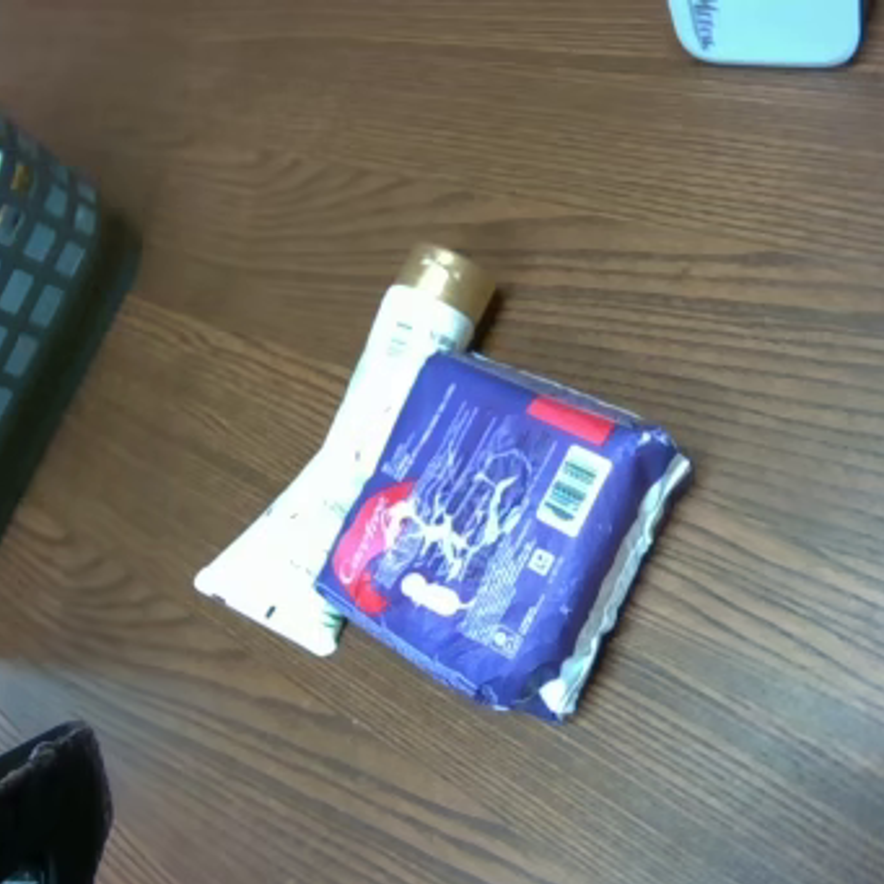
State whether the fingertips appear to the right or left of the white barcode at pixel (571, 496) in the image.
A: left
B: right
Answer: A
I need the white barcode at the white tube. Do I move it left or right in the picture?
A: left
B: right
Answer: A
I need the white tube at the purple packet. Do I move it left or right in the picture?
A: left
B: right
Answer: B
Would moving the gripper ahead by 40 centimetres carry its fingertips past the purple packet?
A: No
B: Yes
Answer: B
